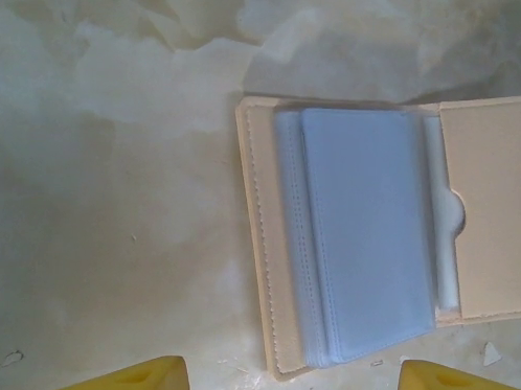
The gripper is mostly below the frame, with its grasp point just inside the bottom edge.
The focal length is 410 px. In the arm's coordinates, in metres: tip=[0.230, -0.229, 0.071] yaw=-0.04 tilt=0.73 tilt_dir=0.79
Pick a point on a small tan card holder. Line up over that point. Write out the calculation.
Small tan card holder: pixel (517, 244)
Going straight down, the gripper lands at: (205, 334)
Gap right in the picture: about 0.120 m
Gap up in the picture: about 0.033 m
Picture right, in the arm's axes = (cos(yaw), sin(yaw)) = (cos(-0.04), sin(-0.04)) = (0.999, -0.040)
Picture up, in the arm's axes = (-sin(yaw), cos(yaw)) = (0.040, 0.999)
Move = gap right * picture right + gap up * picture up = 0.120 * (0.999, -0.040) + 0.033 * (0.040, 0.999) = (0.121, 0.028) m
New position = tip + move = (0.230, -0.229) + (0.121, 0.028) = (0.351, -0.201) m
Distance to move = sqrt(0.121^2 + 0.028^2) = 0.124 m
Already lined up (within 0.02 m)? 0.124 >= 0.02, so no
